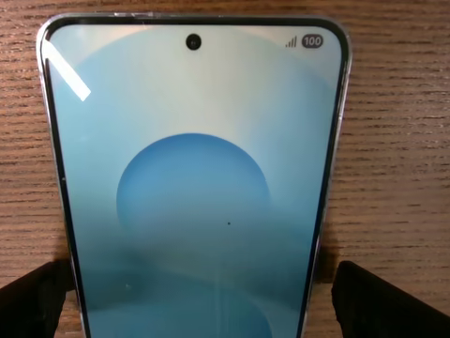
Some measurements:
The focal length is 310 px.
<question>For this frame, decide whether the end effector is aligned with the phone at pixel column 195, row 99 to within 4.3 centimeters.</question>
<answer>no</answer>
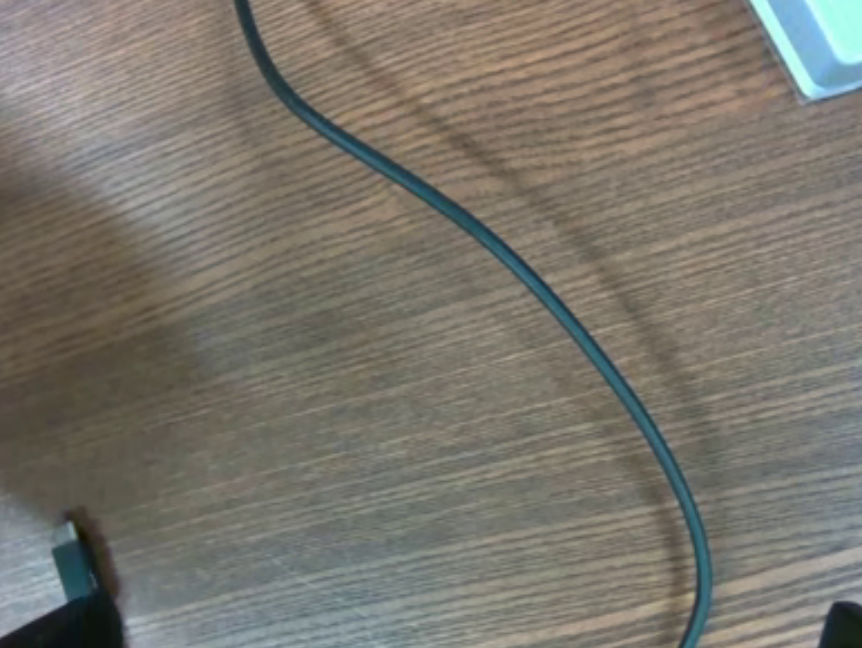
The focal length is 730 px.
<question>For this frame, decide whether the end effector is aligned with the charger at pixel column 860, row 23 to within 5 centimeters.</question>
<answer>no</answer>
